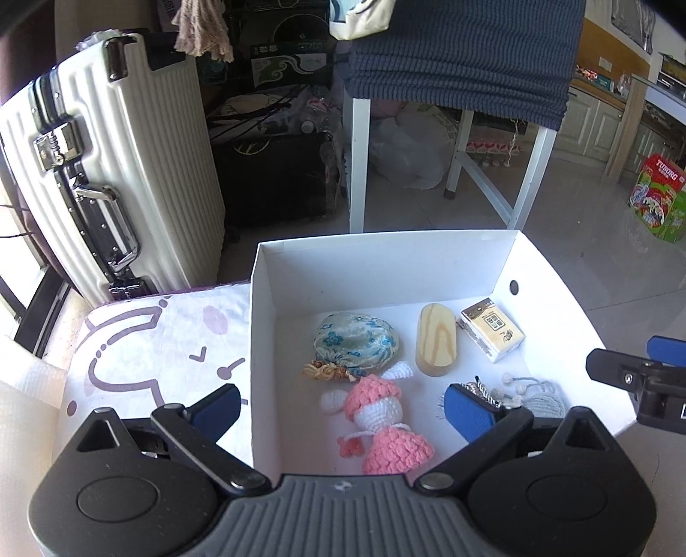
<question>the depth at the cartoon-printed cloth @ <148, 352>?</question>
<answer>approx. 317 millimeters</answer>
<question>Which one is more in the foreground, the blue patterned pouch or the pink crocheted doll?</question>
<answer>the pink crocheted doll</answer>
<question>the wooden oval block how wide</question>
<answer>approx. 44 millimeters</answer>
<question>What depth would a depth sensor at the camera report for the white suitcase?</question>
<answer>approx. 227 millimeters</answer>
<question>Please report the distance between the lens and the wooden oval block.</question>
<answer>approx. 347 millimeters</answer>
